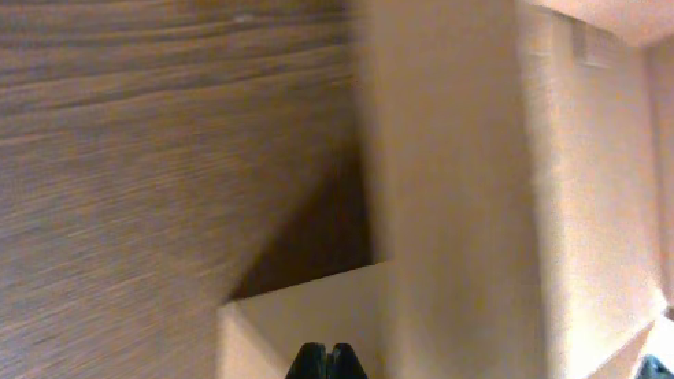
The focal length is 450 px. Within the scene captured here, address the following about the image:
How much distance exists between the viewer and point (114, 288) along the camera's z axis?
144 millimetres

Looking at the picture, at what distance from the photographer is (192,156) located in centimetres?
14.6

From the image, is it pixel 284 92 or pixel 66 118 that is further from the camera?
pixel 284 92

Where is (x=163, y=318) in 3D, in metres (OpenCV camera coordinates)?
(-0.063, 0.047, 0.159)

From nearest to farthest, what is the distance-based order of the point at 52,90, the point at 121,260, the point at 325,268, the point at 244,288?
1. the point at 52,90
2. the point at 121,260
3. the point at 244,288
4. the point at 325,268

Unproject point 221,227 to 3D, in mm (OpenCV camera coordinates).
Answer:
(-42, 14, 162)

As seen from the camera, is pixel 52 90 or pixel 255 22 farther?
pixel 255 22

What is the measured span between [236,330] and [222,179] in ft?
0.21

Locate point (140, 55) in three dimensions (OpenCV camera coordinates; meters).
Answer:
(-0.056, -0.038, 0.126)

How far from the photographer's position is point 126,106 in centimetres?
12.8

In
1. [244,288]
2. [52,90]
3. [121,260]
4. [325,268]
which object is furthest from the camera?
[325,268]

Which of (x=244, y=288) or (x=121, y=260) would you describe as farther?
(x=244, y=288)

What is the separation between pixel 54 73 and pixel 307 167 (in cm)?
9.0

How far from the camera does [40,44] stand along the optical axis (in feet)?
0.37

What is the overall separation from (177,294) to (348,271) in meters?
0.08

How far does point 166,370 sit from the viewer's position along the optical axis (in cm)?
16.8

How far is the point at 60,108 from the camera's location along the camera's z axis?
0.390ft

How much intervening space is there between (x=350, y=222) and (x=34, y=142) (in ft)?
0.41

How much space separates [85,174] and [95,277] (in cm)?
3.5

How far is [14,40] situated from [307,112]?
91 millimetres

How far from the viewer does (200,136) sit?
0.14 m

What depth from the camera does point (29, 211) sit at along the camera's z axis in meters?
0.12

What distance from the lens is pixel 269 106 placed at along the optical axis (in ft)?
0.52
